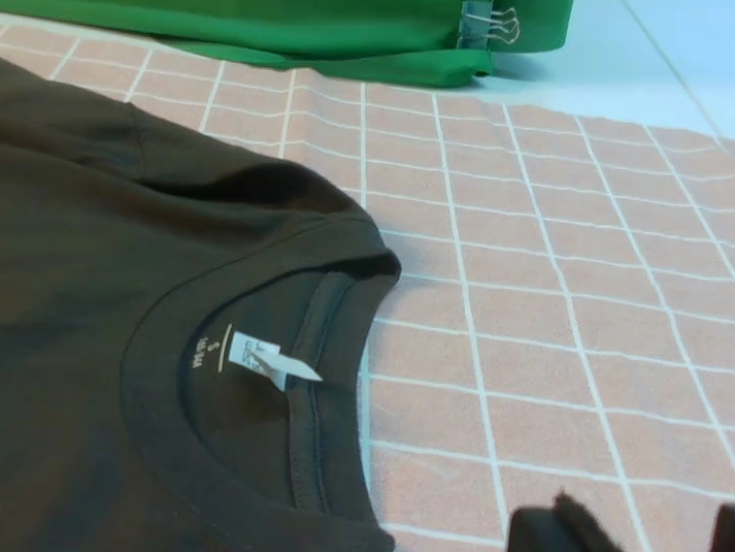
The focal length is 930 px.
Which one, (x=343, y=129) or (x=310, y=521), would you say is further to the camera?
(x=343, y=129)

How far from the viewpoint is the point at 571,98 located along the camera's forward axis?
697mm

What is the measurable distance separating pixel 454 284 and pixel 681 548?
0.548ft

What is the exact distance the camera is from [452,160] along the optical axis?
576mm

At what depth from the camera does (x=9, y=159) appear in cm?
45.3

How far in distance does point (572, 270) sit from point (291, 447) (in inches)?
8.40

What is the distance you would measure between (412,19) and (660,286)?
0.923 ft

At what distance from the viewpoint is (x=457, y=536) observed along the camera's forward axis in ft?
1.03

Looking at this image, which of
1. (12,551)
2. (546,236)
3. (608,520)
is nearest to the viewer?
(12,551)

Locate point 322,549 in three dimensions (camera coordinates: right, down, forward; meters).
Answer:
(-0.014, 0.084, 0.284)

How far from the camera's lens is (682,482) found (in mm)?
362

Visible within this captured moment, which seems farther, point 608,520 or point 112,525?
point 608,520

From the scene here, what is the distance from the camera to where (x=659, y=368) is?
42.5cm

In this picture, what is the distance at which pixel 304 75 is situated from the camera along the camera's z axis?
65.2 centimetres

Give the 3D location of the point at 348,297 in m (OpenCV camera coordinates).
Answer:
(-0.008, 0.010, 0.413)

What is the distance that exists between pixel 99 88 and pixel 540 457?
1.205ft

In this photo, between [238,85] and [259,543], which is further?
[238,85]

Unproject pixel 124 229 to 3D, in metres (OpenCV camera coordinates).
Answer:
(-0.114, -0.022, 0.432)

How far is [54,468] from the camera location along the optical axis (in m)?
0.30

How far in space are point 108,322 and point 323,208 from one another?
0.444 feet

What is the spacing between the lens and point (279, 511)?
11.69 inches

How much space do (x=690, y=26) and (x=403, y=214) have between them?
50.2 centimetres

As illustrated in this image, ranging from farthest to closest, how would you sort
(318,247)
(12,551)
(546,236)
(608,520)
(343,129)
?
(343,129) > (546,236) > (318,247) > (608,520) > (12,551)
